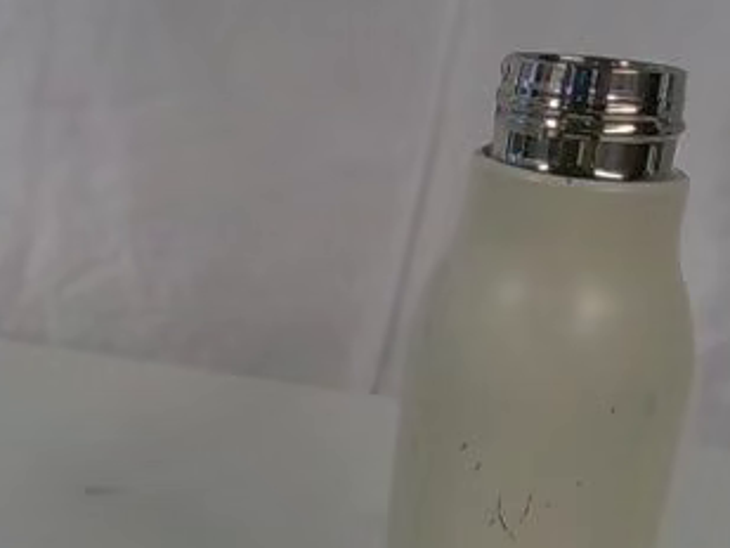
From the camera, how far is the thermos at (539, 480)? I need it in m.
Looks like 0.208 m.
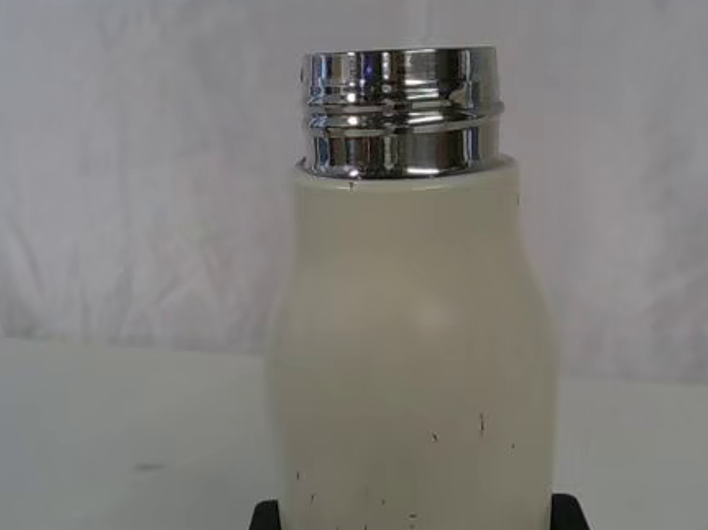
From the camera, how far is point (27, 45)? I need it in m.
Looks like 0.596 m.
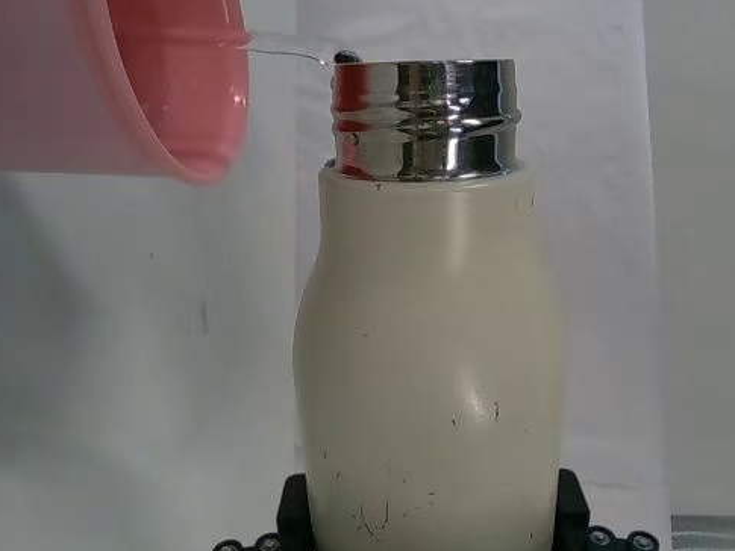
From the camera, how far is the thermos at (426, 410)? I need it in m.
Looks like 0.125 m.
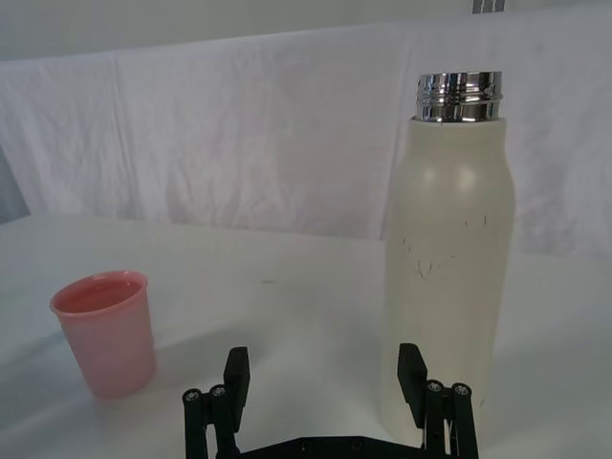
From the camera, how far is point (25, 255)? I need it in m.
Looks like 0.578 m.
